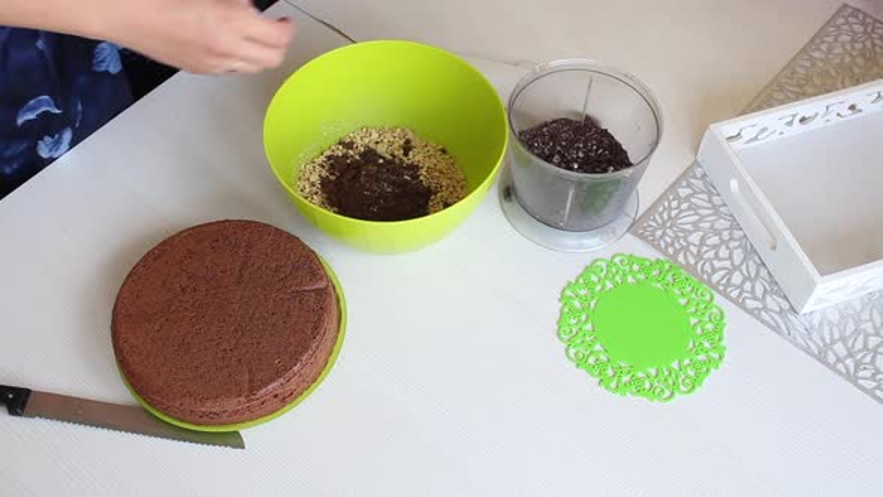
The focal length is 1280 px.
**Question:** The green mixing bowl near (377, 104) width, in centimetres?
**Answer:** Around 24.3 cm.

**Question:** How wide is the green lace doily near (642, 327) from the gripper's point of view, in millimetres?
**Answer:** Around 159 mm.

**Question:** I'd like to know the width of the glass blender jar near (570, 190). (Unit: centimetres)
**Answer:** Around 13.3 cm.

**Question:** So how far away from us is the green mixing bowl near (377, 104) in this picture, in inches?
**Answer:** Around 51.9 in.

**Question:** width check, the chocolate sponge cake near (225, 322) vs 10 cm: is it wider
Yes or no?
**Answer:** Yes.

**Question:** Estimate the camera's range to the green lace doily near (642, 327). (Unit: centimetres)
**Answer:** Around 118.6 cm.

